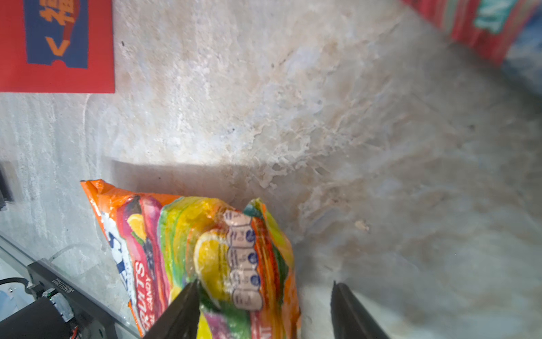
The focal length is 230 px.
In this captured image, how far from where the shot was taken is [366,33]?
0.249 ft

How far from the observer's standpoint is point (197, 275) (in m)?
0.09

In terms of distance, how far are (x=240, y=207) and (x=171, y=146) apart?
54 mm

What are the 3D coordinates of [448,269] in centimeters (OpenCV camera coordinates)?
(6.4, 3.4, 8.4)

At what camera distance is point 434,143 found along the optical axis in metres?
0.08

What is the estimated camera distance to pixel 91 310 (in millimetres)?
250

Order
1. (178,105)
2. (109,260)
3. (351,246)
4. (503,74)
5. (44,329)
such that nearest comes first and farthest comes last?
(503,74) → (351,246) → (178,105) → (109,260) → (44,329)

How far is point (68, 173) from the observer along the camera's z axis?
205 mm

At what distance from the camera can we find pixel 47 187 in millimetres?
237

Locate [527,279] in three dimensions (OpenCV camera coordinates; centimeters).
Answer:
(8.1, 3.2, 7.5)

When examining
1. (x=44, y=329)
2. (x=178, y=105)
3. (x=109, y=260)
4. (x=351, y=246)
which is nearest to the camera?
(x=351, y=246)

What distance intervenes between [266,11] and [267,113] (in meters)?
0.04

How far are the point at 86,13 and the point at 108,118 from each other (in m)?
0.06

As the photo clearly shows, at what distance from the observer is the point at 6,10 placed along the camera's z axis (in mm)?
89

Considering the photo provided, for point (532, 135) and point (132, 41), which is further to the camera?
point (132, 41)

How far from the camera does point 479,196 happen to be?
74 mm

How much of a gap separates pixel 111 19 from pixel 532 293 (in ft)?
0.70

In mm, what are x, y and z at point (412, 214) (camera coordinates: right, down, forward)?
(51, 15, 84)

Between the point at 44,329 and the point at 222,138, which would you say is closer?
the point at 222,138

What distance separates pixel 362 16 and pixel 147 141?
0.426ft

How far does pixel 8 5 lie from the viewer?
0.09 meters

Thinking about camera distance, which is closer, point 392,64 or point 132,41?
point 392,64

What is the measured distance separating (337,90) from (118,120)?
14.1cm
